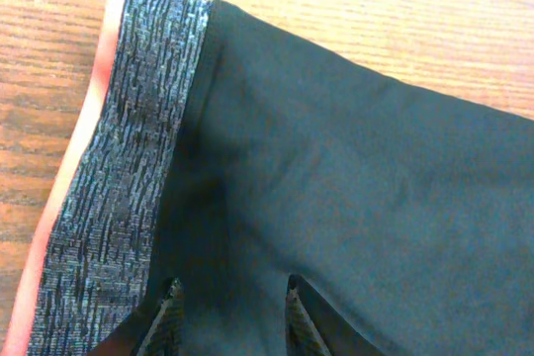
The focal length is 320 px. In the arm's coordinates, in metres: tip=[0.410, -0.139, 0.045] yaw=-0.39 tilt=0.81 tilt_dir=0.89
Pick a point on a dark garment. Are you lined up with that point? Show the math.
Dark garment: pixel (353, 181)
Going straight down, the gripper lands at: (191, 288)
Offset right in the picture: about 0.090 m
Offset up in the picture: about 0.058 m
Picture right, in the arm's axes = (cos(yaw), sin(yaw)) = (cos(-0.39), sin(-0.39)) = (0.925, -0.380)
Picture up, in the arm's axes = (-sin(yaw), cos(yaw)) = (0.380, 0.925)
Move = offset right * picture right + offset up * picture up = 0.090 * (0.925, -0.380) + 0.058 * (0.380, 0.925) = (0.105, 0.019) m
Target = tip + move = (0.410, -0.139) + (0.105, 0.019) = (0.515, -0.120) m
Distance to move = sqrt(0.105^2 + 0.019^2) = 0.107 m
Lined up (within 0.02 m)? 0.107 >= 0.02, so no
